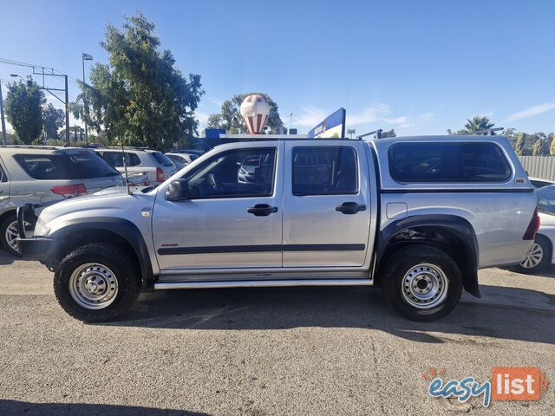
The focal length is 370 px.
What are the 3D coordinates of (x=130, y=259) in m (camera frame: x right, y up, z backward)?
(-1.53, -0.54, -3.85)

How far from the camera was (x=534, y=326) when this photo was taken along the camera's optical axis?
3850 millimetres

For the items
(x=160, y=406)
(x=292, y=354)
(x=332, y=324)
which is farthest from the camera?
(x=332, y=324)

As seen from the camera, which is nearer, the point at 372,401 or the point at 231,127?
the point at 372,401

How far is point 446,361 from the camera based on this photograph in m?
3.16

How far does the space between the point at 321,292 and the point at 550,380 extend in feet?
7.91

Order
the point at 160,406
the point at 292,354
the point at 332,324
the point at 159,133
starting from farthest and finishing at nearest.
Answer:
the point at 159,133
the point at 332,324
the point at 292,354
the point at 160,406

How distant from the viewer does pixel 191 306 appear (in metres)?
4.27

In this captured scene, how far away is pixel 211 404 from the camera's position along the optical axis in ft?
8.57

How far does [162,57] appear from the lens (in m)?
19.3

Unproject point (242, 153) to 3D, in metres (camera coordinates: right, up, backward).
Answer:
(-0.37, 0.58, -3.95)

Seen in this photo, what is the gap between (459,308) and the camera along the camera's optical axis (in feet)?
14.0

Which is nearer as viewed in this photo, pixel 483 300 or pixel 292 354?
pixel 292 354

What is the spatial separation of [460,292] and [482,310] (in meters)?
0.67

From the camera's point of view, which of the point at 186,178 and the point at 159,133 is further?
the point at 159,133

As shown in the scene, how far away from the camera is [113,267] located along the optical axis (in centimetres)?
373

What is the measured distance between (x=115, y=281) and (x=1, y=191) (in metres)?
3.59

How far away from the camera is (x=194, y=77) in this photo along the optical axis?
20.5 metres

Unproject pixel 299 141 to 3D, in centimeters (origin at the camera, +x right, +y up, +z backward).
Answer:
(24, 71, -396)

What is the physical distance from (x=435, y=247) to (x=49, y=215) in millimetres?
4060

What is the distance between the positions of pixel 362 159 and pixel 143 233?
237 cm

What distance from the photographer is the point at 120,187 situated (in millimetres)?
4543

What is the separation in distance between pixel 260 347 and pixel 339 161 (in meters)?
2.03
